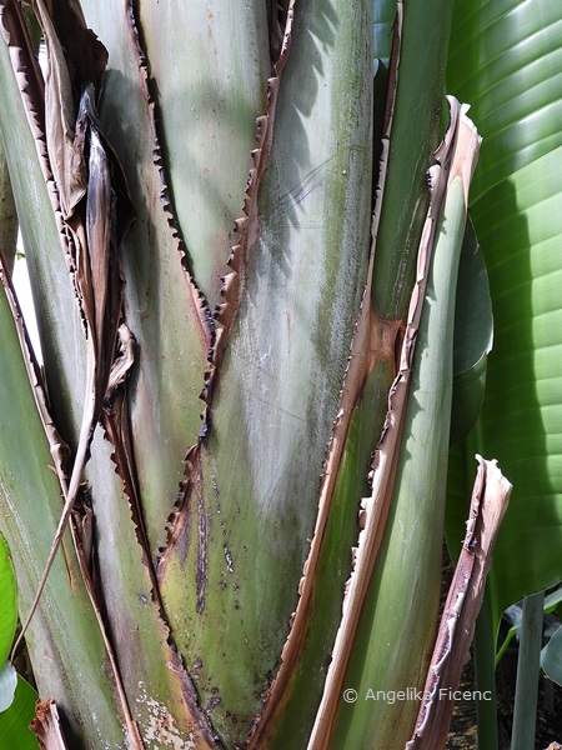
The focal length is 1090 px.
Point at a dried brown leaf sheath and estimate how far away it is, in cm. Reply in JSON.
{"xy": [461, 605], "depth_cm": 88.8}
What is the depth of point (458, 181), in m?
0.97
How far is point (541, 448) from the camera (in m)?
1.12
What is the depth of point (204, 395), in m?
0.89
